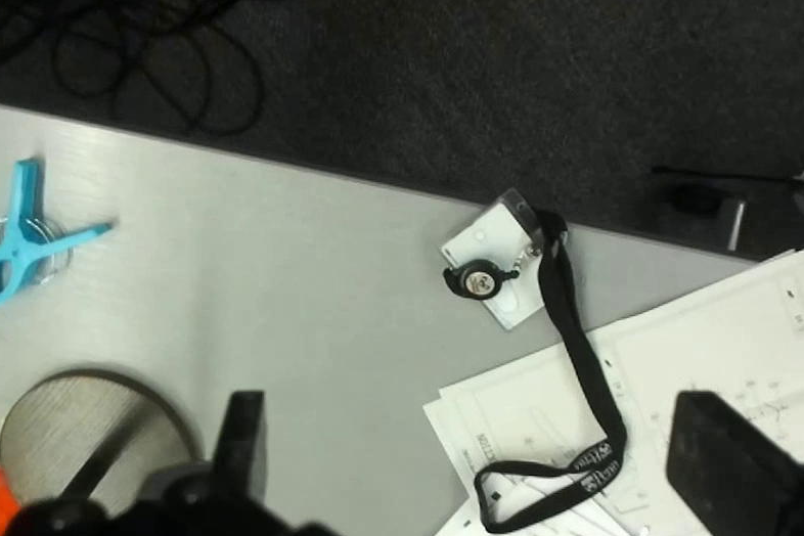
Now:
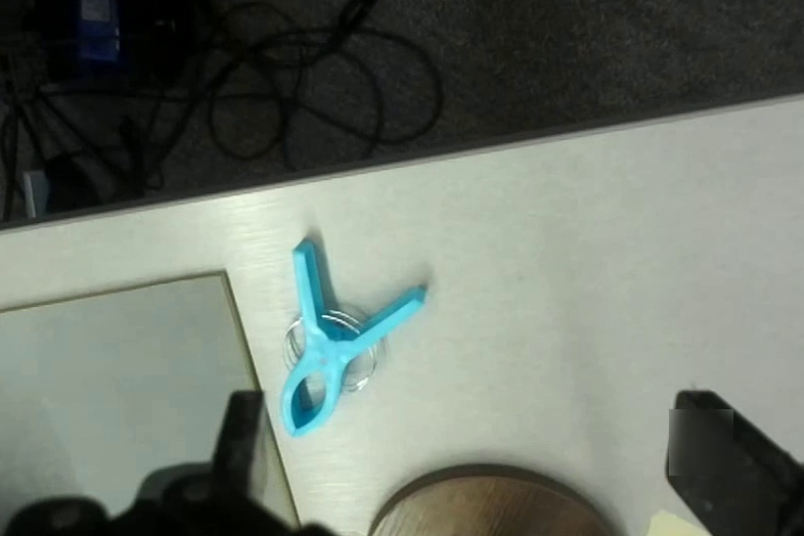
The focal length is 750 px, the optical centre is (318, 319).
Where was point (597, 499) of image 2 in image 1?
[190, 423]
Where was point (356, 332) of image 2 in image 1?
[45, 240]
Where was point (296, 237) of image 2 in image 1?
[23, 154]
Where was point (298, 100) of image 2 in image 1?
[139, 62]
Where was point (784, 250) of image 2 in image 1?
[345, 282]
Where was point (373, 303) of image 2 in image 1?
[68, 223]
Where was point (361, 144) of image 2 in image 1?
[181, 122]
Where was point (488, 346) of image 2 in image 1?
[143, 284]
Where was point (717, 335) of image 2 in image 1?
[294, 326]
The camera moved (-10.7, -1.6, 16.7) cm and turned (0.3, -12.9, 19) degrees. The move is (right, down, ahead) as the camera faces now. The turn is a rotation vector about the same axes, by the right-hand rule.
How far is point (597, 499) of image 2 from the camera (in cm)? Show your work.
Match in image 1: (190, 423)
Lens distortion: small
With the camera's turn undone = (190, 423) rotated by (-0.3, 12.9, -19) degrees = (398, 434)
Disparity in x = 398 − 597 = -199 px
Pixels from centre = 398 − 318 = 80 px
Depth = (focal length × move right − pixels from centre × move ahead) ÷ disparity = (750 × (-10.7) − 80 × 16.7) ÷ (-199) = (-8025 − 1336) ÷ (-199) = -9361 ÷ (-199) = 47.0 cm
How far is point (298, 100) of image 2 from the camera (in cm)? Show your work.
Match in image 1: (139, 62)
Lens distortion: small
With the camera's turn undone = (139, 62) rotated by (-0.3, 12.9, -19) degrees = (239, 118)
Disparity in x = 239 − 298 = -59 px
Pixels from centre = 239 − 318 = -79 px
Depth = (focal length × move right − pixels from centre × move ahead) ÷ disparity = (750 × (-10.7) − (-79) × 16.7) ÷ (-59) = (-8025 − (-1319.3)) ÷ (-59) = -6705.7 ÷ (-59) = 113.7 cm
